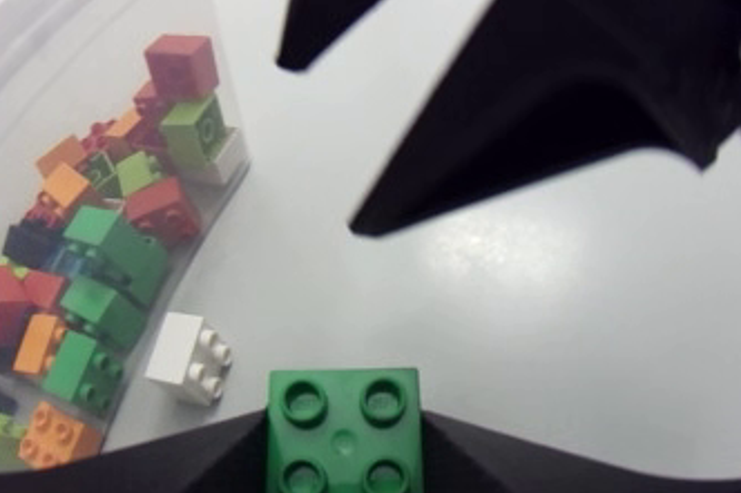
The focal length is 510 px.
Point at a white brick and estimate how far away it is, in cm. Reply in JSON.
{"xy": [190, 355], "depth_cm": 20.3}
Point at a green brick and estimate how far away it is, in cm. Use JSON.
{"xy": [347, 442], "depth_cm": 9.8}
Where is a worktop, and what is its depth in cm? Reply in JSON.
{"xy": [610, 373], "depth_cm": 19.7}
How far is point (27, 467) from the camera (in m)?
0.171
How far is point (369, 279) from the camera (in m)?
0.242
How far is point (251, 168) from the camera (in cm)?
29.6
